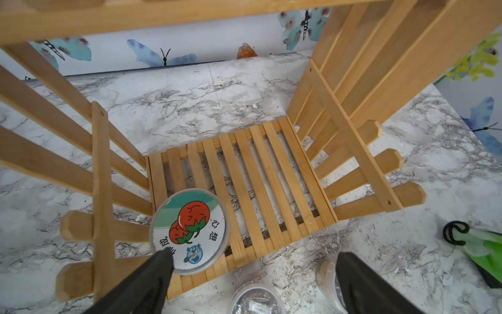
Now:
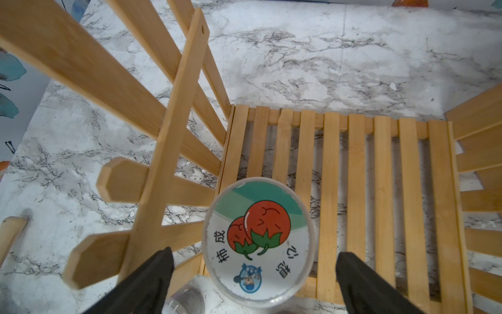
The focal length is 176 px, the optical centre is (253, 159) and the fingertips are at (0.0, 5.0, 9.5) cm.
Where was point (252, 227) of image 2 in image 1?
[185, 223]
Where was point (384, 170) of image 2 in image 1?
[265, 157]
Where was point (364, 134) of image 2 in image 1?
[247, 140]
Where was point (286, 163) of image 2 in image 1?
[204, 181]
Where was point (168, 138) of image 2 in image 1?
[100, 191]
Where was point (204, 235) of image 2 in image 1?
[152, 247]
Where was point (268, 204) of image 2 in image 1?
[191, 204]
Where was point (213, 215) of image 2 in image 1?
[154, 230]
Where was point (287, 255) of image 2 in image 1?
[213, 227]
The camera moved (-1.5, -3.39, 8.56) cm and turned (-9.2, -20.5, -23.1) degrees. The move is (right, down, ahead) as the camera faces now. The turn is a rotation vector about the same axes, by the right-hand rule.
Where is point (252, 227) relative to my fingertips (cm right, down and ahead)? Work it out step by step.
Same point in image 1: (185, 223)
Lens distortion: small
Corrected for the turn = (185, 223) rotated by (9.2, 20.5, 23.1) degrees = (239, 173)
Shift in y = 173 - 227 = -54 px
Pixels from centre = 173 - 159 = 14 px
Depth = (focal length * move down - pixels from centre * move ahead) / shift = (176 * (-3.39) - 14 * 8.56) / (-54) = (-596.64 - 119.84) / (-54) = -716.48 / (-54) = 13.3 cm
Right of the camera: about -0.1 cm
Down from the camera: about 4.8 cm
From the fingertips = (right, down, depth) - fingertips = (-0.1, 4.8, 13.3) - (0.0, 5.0, 9.5) = (-0.1, -0.2, 3.8) cm
Between the fingers? no
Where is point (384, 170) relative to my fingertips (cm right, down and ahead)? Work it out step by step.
Same point in image 1: (265, 157)
Lens distortion: small
Corrected for the turn = (265, 157) rotated by (9.2, 20.5, 23.1) degrees = (338, 146)
Shift in x = 338 - 384 = -46 px
Pixels from centre = 338 - 253 = 85 px
Depth = (focal length * move right - pixels from centre * move ahead) / shift = (176 * (-1.5) - 85 * 8.56) / (-46) = (-264 - 727.6) / (-46) = -991.6 / (-46) = 21.6 cm
Right of the camera: about 16.1 cm
Down from the camera: about 1.2 cm
From the fingertips = (right, down, depth) - fingertips = (16.1, 1.2, 21.6) - (0.0, 5.0, 9.5) = (16.1, -3.8, 12.1) cm
Between the fingers? no
